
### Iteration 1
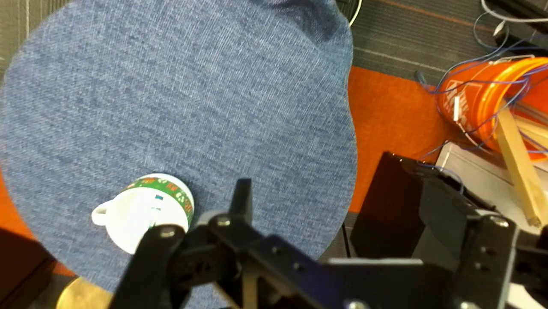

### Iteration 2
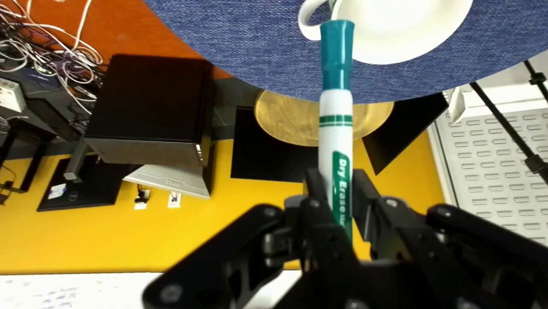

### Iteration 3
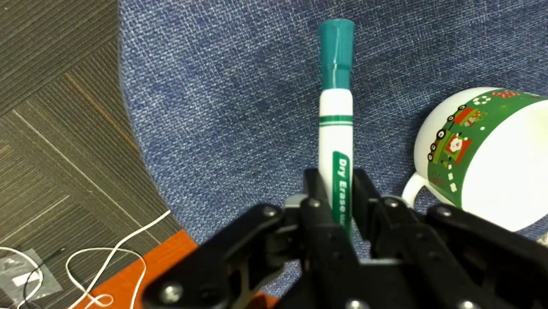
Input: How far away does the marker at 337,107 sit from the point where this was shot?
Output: 15.8 cm.
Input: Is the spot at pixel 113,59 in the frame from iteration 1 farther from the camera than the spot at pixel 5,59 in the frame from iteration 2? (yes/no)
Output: No.
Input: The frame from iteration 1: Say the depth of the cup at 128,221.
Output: 48.1 cm.
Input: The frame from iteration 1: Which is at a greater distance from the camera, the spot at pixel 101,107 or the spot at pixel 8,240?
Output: The spot at pixel 8,240.
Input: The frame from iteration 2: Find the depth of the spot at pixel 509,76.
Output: 125.6 cm.
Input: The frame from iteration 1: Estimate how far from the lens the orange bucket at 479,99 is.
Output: 135.1 cm.
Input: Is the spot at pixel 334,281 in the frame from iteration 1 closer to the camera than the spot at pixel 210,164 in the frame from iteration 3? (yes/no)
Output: Yes.
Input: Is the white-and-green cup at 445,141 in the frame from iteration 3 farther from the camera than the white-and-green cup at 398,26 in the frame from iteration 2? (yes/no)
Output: No.
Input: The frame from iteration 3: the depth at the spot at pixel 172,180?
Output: 28.1 cm.
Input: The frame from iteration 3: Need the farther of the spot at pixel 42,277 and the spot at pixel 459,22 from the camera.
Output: The spot at pixel 42,277.
